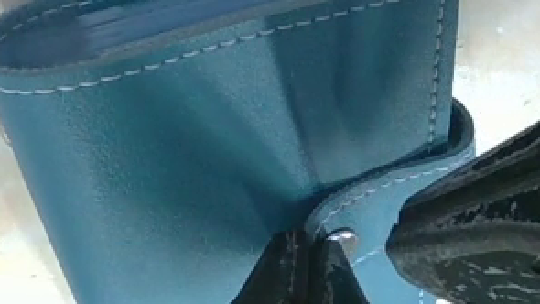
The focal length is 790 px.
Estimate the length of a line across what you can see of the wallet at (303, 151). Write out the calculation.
Real span ≈ 7.8 cm
Edge pixels: (40, 218), (466, 111)
Apparent span = √((466 - 40)² + (218 - 111)²) = 439 px
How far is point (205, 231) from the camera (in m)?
0.14
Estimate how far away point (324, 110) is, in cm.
13.0
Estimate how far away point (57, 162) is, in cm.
12.0
